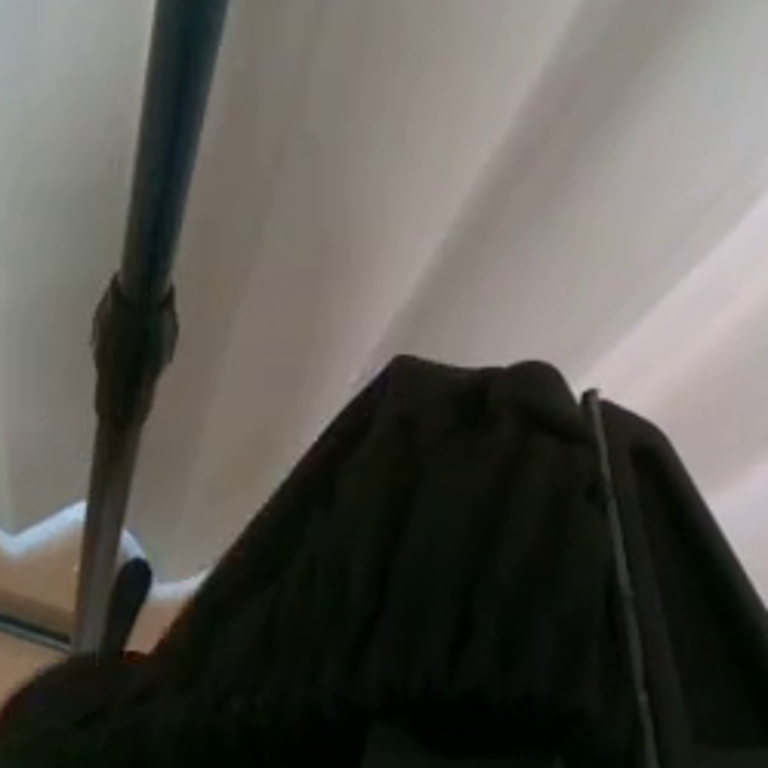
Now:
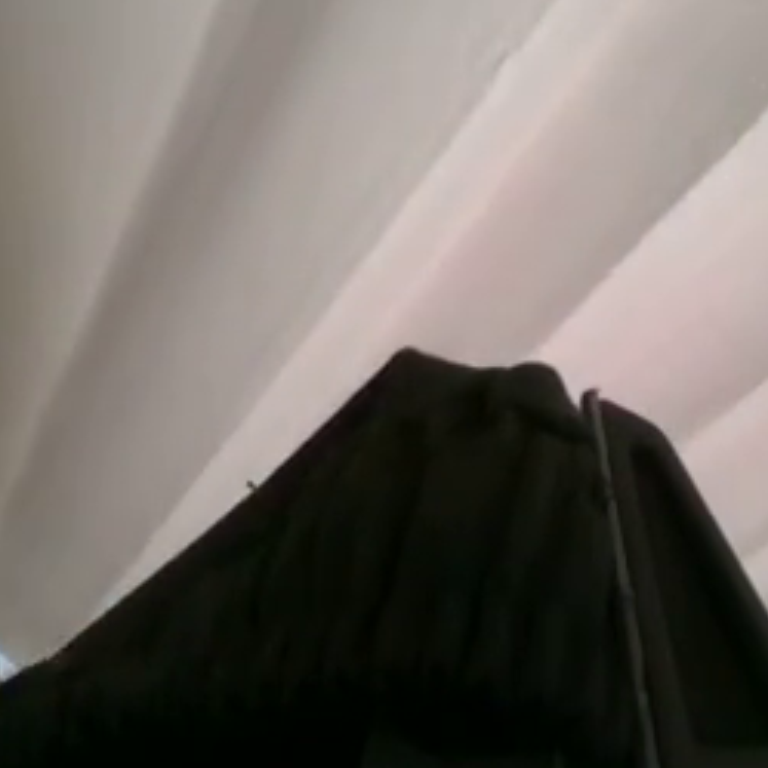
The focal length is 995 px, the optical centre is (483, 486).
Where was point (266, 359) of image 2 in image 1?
[580, 350]
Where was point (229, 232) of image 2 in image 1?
[565, 216]
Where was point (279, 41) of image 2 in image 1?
[650, 19]
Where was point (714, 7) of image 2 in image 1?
out of view
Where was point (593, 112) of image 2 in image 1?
out of view
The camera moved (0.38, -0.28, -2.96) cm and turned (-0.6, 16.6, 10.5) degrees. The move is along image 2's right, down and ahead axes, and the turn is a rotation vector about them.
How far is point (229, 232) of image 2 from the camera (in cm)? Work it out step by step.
In image 1: (565, 216)
Lens distortion: small
With the camera's turn undone = (565, 216) rotated by (0.6, -16.6, -10.5) degrees = (221, 214)
Shift in y = 214 − 232 = -18 px
Pixels from centre = 214 − 486 = -272 px
Depth = (focal length × move down − pixels from centre × move ahead) / shift = (995 × (-0.28) − (-272) × (-2.96)) / (-18) = (-278.6 − 805.12) / (-18) = -1083.72 / (-18) = 60.2 cm
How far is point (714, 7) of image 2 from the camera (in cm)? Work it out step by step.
In image 1: out of view, so can't triangulate
Depth by eye ≈ 46.1 cm
